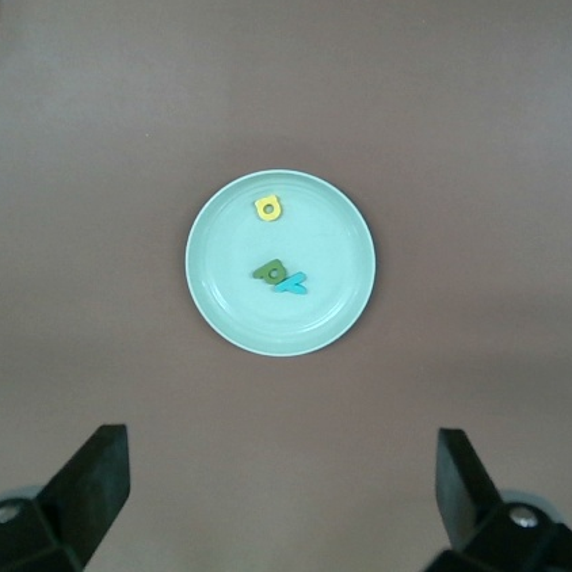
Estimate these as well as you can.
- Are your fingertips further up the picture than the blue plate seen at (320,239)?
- No.
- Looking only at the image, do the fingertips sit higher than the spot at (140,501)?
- Yes.
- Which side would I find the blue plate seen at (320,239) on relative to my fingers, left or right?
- It's right for the blue plate.
